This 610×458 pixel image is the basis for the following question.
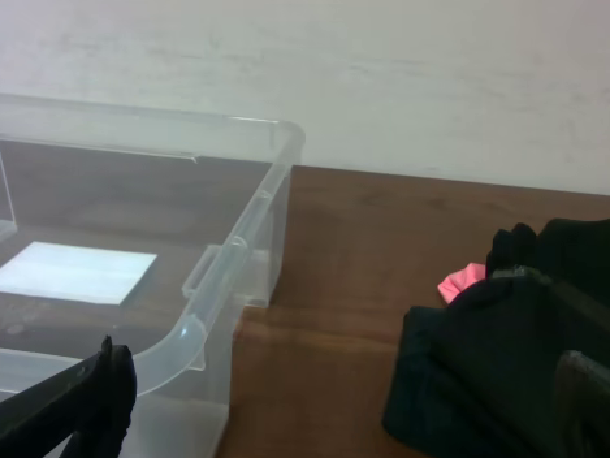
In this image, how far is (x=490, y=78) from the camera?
1.751 ft

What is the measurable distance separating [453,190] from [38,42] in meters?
0.603

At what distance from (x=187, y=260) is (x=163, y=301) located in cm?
5.2

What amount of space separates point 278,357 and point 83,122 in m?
0.265

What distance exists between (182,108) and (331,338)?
0.431 metres

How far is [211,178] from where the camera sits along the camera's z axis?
1.269ft

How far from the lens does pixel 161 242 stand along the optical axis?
0.422m

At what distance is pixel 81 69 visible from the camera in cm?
61.3

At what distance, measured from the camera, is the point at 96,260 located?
397 mm

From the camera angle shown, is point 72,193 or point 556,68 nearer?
point 72,193

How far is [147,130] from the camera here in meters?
0.378

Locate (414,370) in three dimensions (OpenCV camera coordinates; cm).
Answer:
(6.8, 8.8, 25.8)

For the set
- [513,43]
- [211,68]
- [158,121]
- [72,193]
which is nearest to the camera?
[158,121]

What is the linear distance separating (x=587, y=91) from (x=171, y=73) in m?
0.561

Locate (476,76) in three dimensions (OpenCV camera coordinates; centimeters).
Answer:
(22.6, -20.1, 53.5)

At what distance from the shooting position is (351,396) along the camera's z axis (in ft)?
0.948

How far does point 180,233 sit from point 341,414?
233 millimetres

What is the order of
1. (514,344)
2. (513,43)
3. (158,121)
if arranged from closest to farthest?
(514,344) → (158,121) → (513,43)

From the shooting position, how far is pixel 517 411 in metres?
0.192

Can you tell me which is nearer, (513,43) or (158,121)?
(158,121)

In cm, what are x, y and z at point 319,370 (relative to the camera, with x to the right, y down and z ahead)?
(1.1, 10.3, 30.9)

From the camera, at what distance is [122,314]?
0.348m

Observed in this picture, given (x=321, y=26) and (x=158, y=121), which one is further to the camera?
(x=321, y=26)
